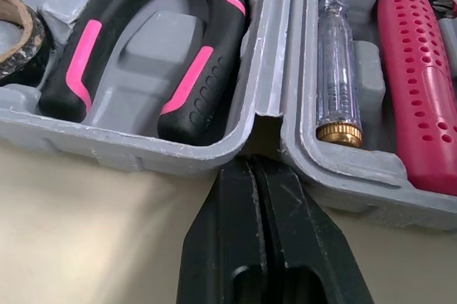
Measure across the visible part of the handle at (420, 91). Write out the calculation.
True size: about 2.0 cm
Opposite edges: (393, 100), (451, 82)
Apparent size = sqrt((451 - 393)^2 + (100 - 82)^2) = 61 px
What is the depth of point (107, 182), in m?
0.097
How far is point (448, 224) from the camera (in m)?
0.084
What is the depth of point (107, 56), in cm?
10.2
